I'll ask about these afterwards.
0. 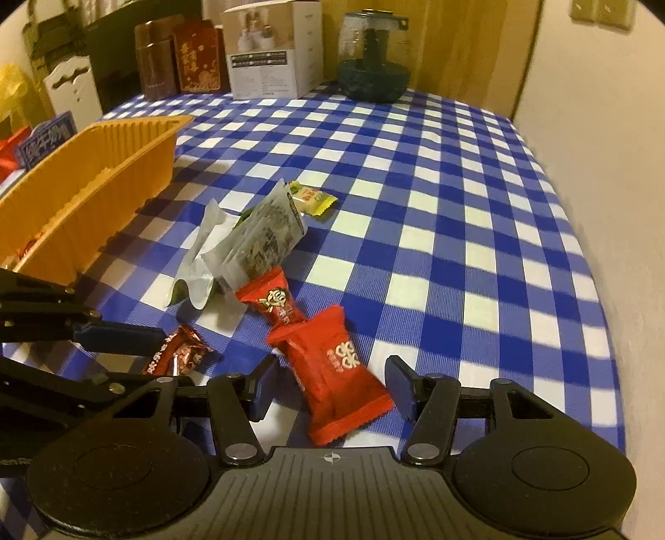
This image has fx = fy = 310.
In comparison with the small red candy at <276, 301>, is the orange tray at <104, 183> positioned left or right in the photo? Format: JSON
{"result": "left"}
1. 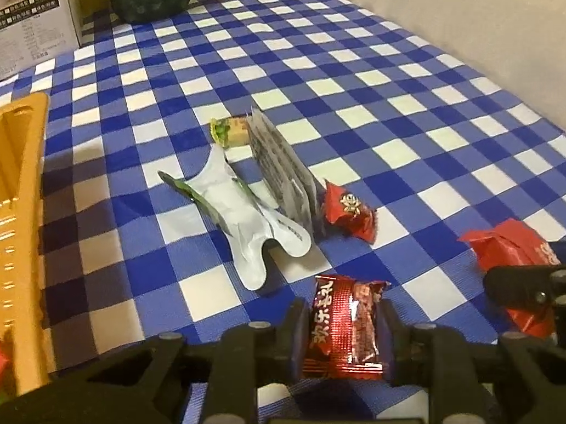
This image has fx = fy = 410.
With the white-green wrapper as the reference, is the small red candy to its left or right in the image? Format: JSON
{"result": "right"}
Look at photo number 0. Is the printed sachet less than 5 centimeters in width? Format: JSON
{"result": true}
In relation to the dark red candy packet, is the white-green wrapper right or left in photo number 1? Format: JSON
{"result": "left"}
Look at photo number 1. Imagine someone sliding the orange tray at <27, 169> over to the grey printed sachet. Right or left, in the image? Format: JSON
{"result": "right"}
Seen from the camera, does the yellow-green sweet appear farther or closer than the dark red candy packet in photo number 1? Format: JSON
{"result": "farther"}
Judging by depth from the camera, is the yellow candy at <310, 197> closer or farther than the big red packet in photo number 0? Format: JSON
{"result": "farther"}
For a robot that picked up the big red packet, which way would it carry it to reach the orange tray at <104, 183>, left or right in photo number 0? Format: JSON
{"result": "left"}
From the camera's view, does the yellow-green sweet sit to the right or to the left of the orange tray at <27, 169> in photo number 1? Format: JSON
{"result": "right"}
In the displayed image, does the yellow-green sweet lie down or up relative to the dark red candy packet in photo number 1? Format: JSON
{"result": "up"}
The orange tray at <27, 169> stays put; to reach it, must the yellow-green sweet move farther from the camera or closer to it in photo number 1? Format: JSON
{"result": "closer"}
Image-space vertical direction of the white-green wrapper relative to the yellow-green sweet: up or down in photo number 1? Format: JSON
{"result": "down"}
